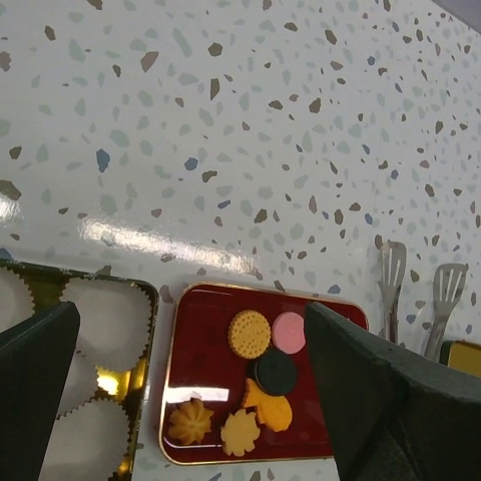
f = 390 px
<question>Would you agree or disagree that, from the camera's view, the pink cookie is not on the gripper's left?</question>
<answer>Agree</answer>
<question>Were the pink cookie dragged directly away from the gripper, would it drift left or right in this view?</question>
<answer>Right</answer>
